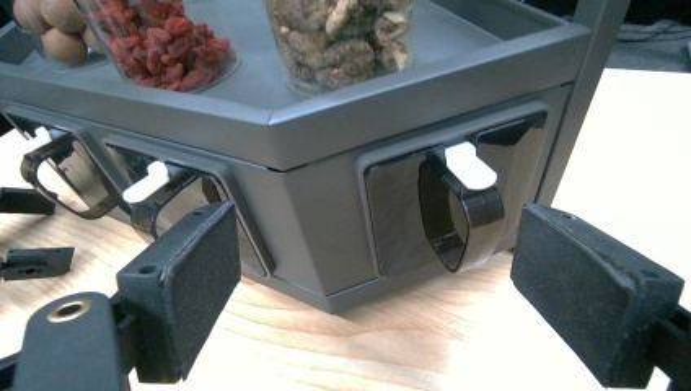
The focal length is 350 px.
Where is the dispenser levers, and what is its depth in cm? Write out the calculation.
Position in the image: (470, 165)
Edges: (450, 146), (490, 187)
Apparent span = sqrt((490 - 450)^2 + (187 - 146)^2) = 57 px
Real span ≈ 2.3 cm
Distance from the camera = focal length * real span / apparent span = 350 * 2.3 / 57 = 14.1 cm
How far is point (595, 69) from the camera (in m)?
0.141
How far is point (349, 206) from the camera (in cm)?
15.1
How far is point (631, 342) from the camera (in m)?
0.063
